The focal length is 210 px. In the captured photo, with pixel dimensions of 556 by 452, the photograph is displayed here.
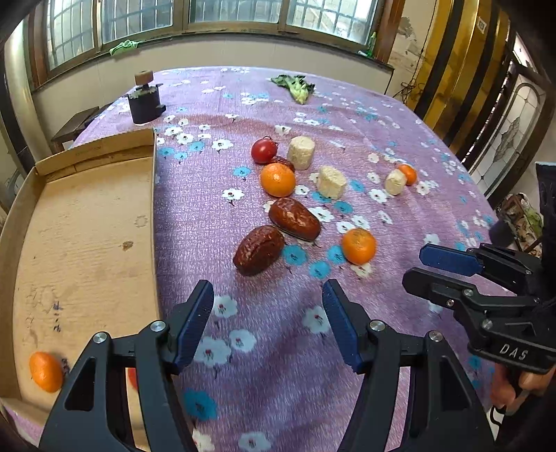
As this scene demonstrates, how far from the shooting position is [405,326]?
150 millimetres

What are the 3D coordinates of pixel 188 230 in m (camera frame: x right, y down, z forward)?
(-0.071, 0.002, 0.185)

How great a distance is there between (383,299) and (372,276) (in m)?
0.024

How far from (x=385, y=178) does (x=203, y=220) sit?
24.8cm

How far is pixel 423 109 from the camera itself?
103.3cm

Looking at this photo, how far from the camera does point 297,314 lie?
0.152 meters

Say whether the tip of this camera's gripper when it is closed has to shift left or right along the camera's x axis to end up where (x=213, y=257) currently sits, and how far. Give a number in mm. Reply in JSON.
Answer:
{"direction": "left", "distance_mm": 44}

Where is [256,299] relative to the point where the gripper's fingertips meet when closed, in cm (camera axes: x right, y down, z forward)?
(-0.8, 1.9, 2.6)

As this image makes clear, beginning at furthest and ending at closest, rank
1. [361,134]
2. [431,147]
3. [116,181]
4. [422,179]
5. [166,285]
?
[431,147] → [361,134] → [422,179] → [116,181] → [166,285]

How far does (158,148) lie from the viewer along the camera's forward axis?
0.827 feet

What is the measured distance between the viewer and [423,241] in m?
0.212

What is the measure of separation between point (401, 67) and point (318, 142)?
1463mm

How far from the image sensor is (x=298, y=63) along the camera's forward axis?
1.012 m

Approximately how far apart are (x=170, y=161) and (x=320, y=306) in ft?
0.761

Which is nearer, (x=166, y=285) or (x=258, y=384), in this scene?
(x=258, y=384)

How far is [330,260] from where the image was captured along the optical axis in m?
0.184

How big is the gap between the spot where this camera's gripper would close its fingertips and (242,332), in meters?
0.044

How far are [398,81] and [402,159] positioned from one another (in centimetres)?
134.6

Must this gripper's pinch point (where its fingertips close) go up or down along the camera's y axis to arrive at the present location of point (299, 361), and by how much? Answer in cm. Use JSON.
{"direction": "down", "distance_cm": 6.0}

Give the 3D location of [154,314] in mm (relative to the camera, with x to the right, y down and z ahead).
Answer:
(-84, 64, 135)

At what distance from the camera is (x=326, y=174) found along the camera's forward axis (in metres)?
0.218

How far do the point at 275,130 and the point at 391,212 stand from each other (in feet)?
0.636

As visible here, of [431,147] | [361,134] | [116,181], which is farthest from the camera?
[431,147]

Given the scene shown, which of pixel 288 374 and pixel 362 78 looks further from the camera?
pixel 362 78

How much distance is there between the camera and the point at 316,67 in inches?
40.76

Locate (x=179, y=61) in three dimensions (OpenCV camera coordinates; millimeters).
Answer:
(-534, -1005, 919)

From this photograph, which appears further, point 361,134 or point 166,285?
point 361,134
